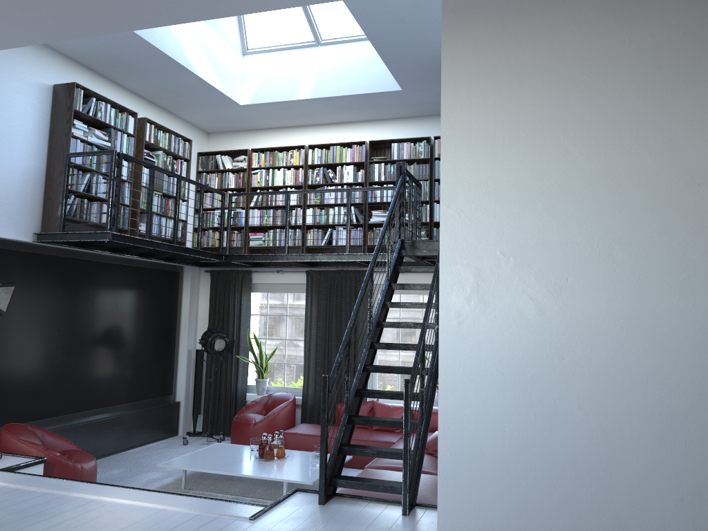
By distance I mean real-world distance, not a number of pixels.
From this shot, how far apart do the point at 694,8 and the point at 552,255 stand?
1.50 metres

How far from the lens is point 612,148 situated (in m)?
3.29

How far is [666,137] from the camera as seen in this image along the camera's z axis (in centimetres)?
321

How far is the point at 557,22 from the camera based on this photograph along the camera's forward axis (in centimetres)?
347

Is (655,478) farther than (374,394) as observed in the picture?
No

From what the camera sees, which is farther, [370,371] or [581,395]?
[370,371]

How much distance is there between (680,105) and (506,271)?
1.25 m

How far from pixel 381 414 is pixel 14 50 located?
5.67 meters

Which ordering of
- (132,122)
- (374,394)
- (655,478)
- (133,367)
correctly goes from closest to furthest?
(655,478), (374,394), (132,122), (133,367)

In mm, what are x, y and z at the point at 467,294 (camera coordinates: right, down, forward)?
(638, 299, 3437)

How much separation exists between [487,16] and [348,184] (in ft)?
16.4

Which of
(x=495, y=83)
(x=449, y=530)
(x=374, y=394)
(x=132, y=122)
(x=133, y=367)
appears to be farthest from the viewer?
(x=133, y=367)

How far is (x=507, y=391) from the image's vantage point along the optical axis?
10.8ft

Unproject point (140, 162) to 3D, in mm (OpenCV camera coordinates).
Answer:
(-2275, -833, 6534)

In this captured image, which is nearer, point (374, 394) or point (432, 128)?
point (374, 394)

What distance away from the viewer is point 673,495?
3004 millimetres

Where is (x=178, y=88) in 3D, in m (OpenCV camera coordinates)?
(-2.20, -1.91, 7.69)

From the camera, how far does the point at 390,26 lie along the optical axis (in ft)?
19.3

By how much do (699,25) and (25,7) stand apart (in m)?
4.27

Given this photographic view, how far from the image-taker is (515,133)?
136 inches

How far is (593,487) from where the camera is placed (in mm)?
3116

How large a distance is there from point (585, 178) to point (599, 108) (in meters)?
0.40

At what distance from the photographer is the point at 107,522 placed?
3567 millimetres
